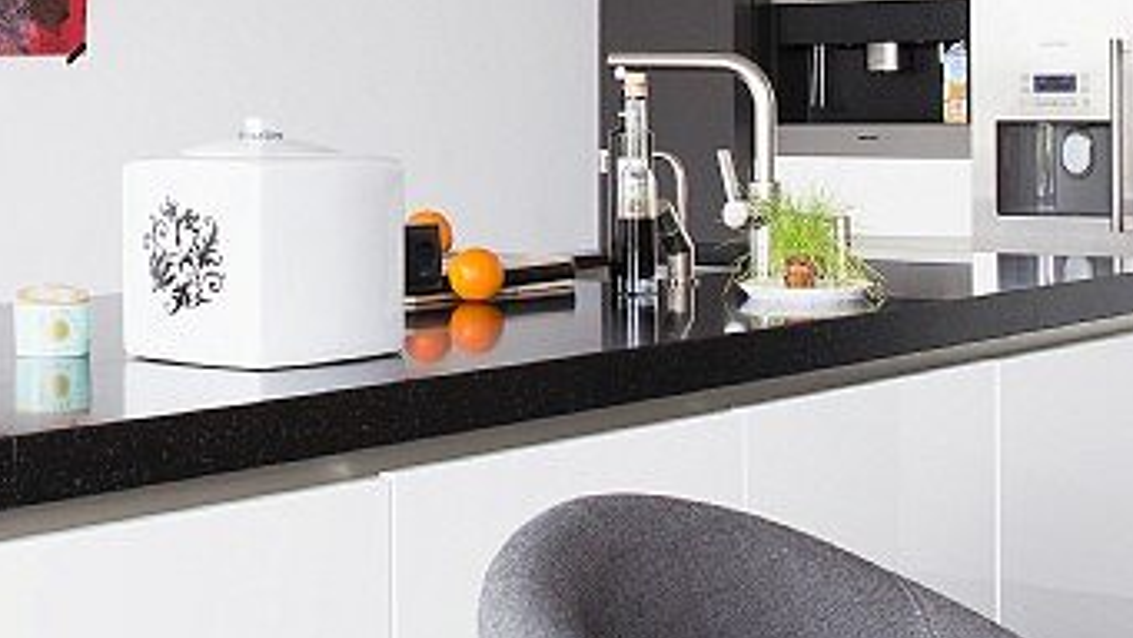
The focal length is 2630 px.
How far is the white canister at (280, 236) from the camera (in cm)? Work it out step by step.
Endpoints: (122, 250), (403, 250)
Actual size ≈ 26.3 cm
Apparent size = 403 − 122 = 281 px
Distance = focal length × actual size ÷ apparent size = 2630 × 26.3 ÷ 281 = 246.2 cm
